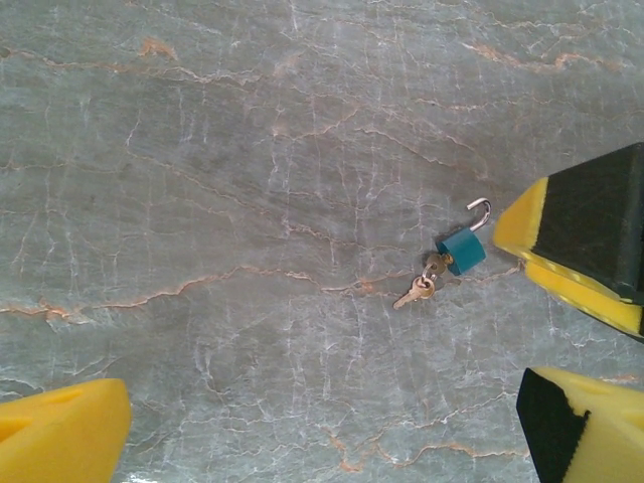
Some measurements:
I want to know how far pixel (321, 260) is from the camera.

about 233 millimeters

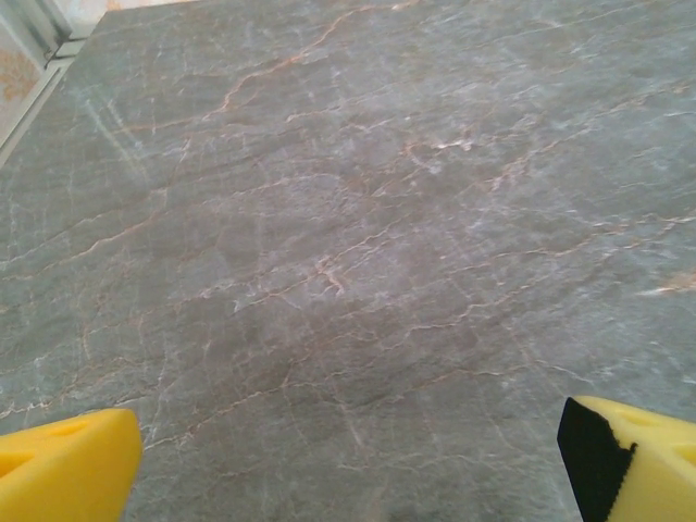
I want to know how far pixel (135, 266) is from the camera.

about 220 millimeters

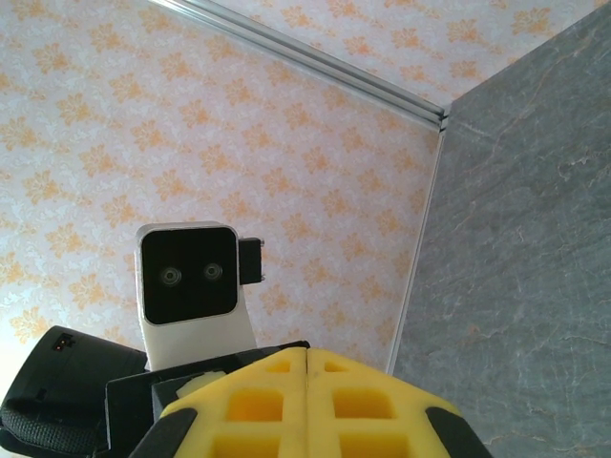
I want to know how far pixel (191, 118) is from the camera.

about 691 millimeters

